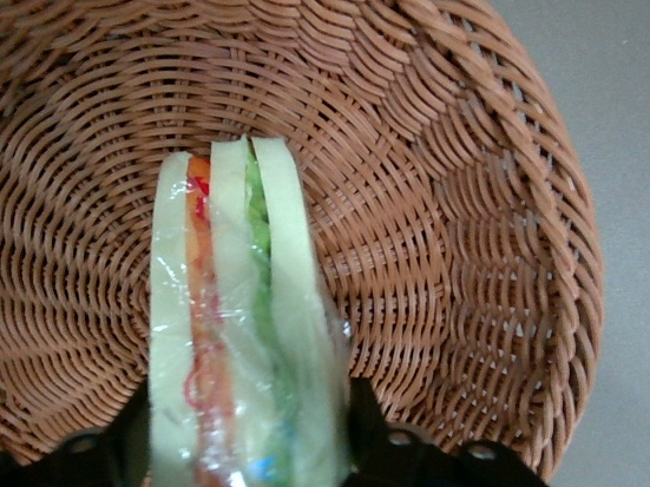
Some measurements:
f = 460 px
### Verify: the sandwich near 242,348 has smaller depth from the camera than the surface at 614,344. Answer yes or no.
yes

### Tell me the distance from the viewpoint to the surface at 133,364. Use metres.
0.204

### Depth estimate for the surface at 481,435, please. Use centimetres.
18.0

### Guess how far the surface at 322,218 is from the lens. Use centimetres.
18.6

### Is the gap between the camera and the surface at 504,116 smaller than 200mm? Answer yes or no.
yes

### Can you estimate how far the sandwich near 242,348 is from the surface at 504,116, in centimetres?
10.0

